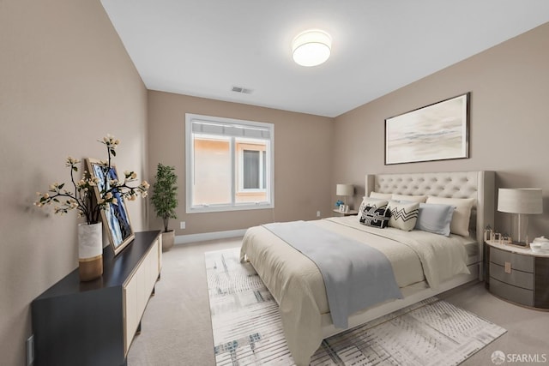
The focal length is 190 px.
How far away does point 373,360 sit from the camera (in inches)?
51.8

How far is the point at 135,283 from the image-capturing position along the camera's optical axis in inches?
52.4

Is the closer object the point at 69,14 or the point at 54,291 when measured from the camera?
the point at 54,291

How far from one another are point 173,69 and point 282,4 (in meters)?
1.88

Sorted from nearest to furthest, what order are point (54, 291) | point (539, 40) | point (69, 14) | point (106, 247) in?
point (54, 291) < point (69, 14) < point (106, 247) < point (539, 40)

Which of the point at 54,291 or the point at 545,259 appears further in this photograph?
the point at 545,259

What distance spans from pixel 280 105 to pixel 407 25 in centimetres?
254

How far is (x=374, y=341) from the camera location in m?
1.47

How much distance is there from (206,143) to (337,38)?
9.43 ft

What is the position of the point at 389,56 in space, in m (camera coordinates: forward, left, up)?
(2.44, -1.49, 1.63)

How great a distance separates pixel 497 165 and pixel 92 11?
176 inches

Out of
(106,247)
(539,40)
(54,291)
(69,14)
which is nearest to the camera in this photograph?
(54,291)

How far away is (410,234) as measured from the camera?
220cm

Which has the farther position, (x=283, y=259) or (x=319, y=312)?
(x=283, y=259)

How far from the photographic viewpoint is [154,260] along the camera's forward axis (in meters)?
1.96

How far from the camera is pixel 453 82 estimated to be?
264cm

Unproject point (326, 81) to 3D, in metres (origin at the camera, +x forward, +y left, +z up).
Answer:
(3.06, -0.84, 1.65)

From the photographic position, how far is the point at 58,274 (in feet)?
3.86

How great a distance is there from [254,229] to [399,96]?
3.39 meters

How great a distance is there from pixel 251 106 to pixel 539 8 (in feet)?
12.4

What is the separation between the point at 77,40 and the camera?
1.40 meters

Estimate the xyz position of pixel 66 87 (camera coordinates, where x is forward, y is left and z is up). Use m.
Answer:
(1.27, 1.40, 0.65)

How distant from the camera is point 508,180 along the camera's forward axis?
222 centimetres
